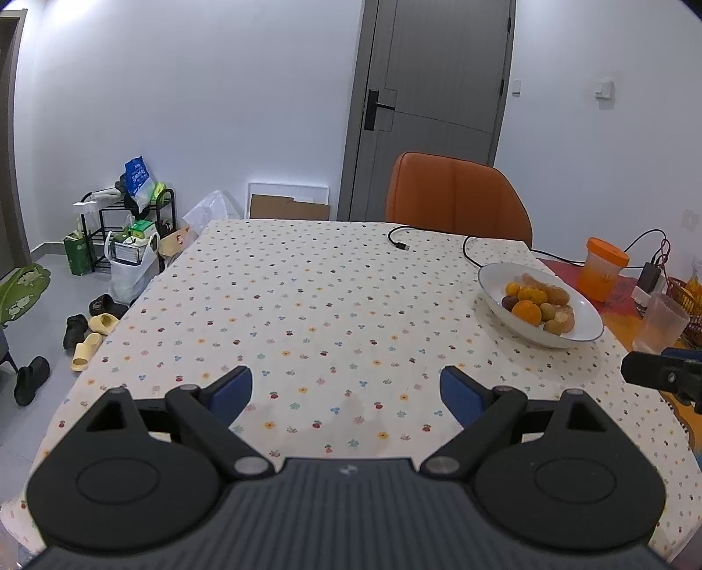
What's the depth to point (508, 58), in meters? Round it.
1.35 m
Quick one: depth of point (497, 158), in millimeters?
1654 mm
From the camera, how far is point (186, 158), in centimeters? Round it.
158 cm
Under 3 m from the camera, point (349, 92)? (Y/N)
Y
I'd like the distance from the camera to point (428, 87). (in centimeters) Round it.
147 cm
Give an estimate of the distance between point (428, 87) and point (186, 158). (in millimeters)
1394 mm
